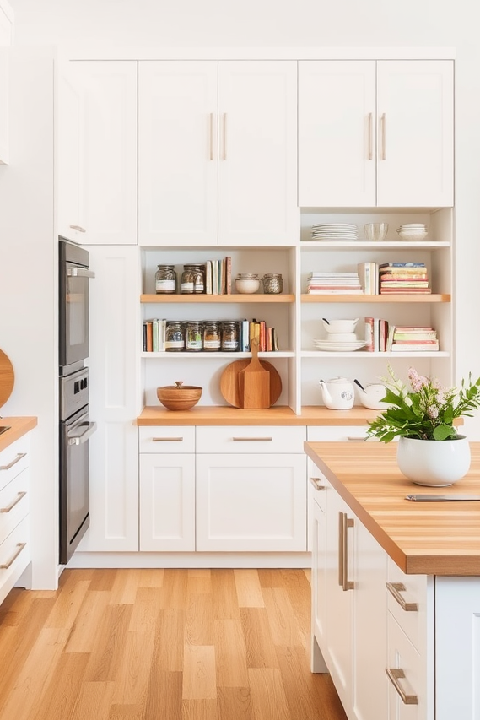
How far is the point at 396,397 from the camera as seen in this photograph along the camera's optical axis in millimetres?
2113

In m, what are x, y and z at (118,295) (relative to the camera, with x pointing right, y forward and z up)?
(-0.62, 4.08, 0.33)

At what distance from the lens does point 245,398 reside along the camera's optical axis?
440cm

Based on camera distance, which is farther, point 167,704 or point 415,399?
point 167,704

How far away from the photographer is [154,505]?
408cm

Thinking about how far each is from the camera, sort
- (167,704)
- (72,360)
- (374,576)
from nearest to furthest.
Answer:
(374,576) → (167,704) → (72,360)

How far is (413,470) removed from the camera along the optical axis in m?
2.08

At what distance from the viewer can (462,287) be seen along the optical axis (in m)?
4.25

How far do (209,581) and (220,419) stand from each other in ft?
2.52

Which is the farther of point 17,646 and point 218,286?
point 218,286

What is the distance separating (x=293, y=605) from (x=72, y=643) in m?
0.98

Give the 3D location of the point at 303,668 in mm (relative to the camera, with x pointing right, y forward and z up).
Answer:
(222, 2958, -1089)

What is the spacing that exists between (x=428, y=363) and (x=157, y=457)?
1.61 meters

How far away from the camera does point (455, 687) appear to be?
1511mm

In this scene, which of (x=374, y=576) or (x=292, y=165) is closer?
(x=374, y=576)

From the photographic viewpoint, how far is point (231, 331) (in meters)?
4.35

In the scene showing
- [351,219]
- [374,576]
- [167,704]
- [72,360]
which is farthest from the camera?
[351,219]

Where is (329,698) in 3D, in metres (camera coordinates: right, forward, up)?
(0.29, 2.73, -1.10)

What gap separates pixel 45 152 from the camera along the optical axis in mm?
3526

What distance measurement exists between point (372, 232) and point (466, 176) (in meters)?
0.57

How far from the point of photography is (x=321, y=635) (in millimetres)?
2748

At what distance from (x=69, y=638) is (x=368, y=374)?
7.21 ft

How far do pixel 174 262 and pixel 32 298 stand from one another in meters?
1.07
